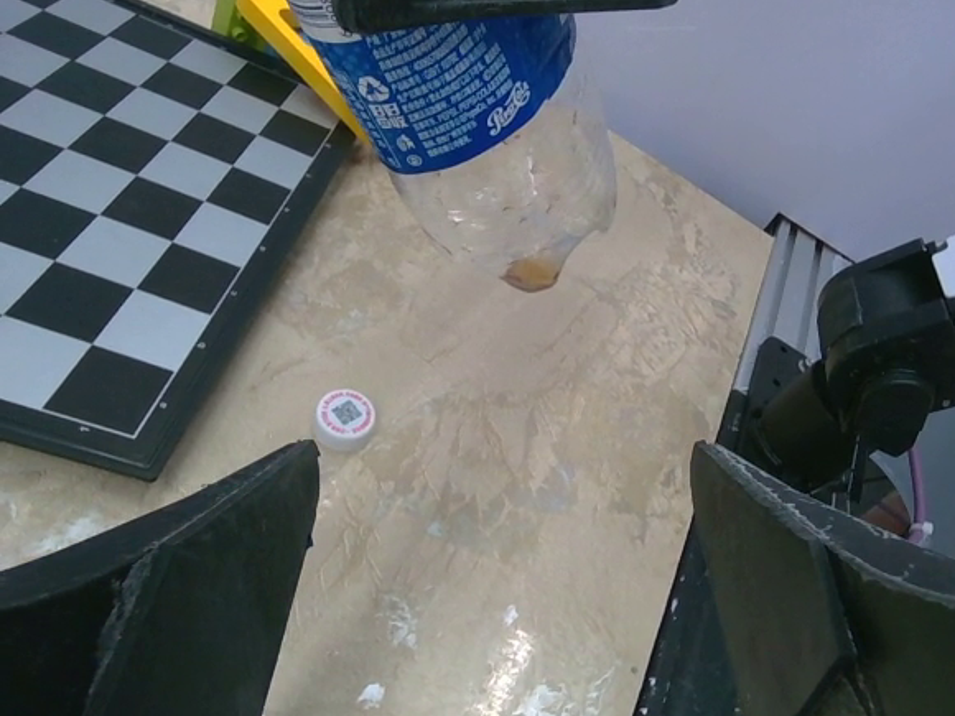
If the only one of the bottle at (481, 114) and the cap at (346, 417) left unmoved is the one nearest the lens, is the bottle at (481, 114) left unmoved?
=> Yes.
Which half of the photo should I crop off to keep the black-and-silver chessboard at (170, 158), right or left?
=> Right.
